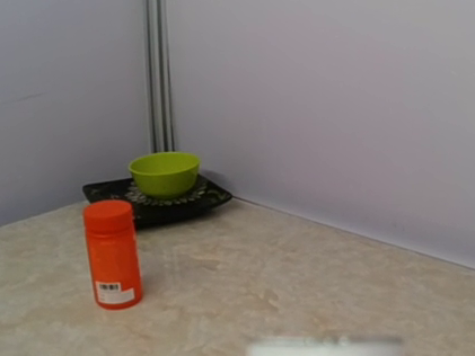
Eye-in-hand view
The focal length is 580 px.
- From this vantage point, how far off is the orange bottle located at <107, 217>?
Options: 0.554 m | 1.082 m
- 0.554 m
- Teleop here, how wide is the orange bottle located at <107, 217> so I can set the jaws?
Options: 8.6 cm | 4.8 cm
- 4.8 cm
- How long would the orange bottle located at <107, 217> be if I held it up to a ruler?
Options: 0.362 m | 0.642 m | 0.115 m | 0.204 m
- 0.115 m
